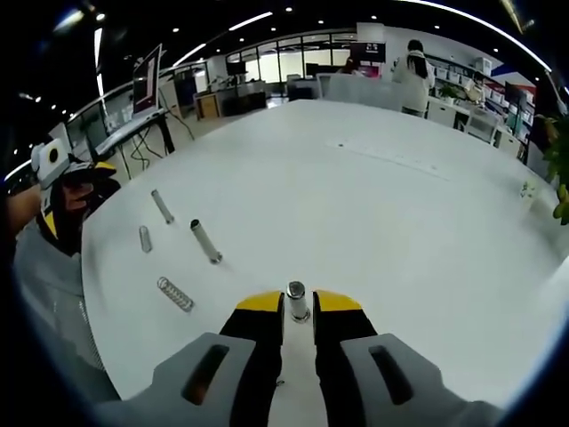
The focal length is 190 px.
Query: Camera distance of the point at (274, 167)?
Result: 34.6 cm
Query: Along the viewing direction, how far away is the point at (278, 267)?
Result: 18.5 cm
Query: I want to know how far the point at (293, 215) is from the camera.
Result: 24.2 cm
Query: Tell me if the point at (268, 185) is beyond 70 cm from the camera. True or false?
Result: False
